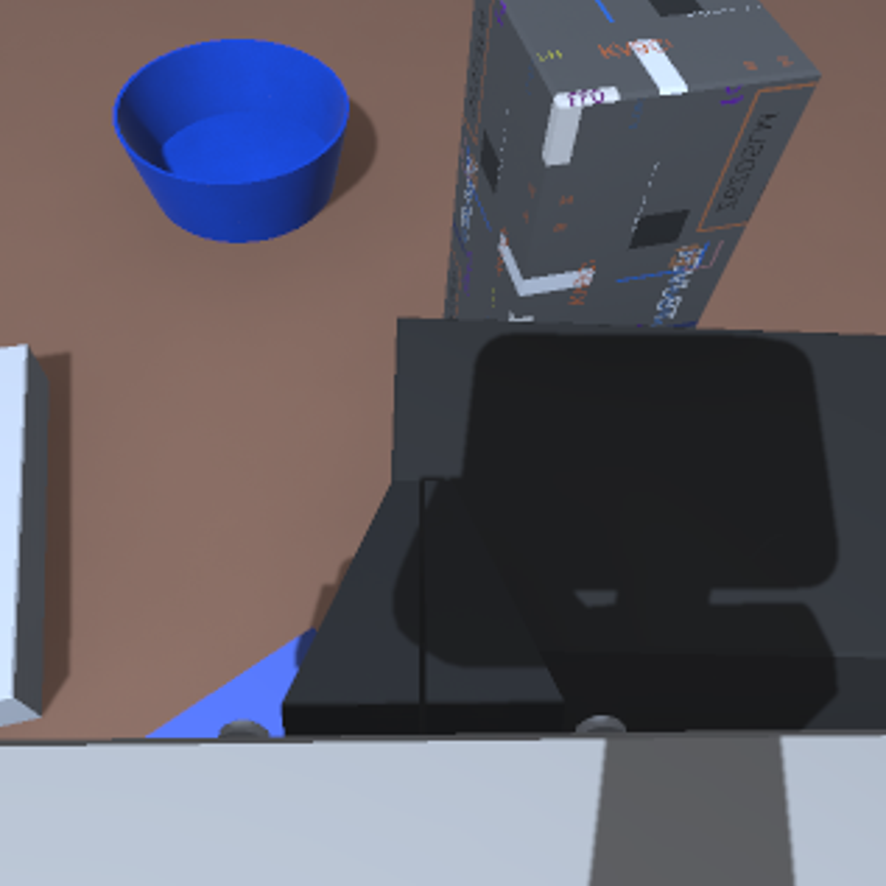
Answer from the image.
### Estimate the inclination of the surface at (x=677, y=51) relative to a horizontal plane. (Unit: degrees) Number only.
0

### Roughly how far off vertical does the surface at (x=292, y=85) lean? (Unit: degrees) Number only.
12

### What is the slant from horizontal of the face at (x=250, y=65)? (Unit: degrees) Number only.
79

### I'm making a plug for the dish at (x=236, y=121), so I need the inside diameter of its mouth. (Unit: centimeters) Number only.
7

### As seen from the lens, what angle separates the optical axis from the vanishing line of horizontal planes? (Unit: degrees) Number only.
59

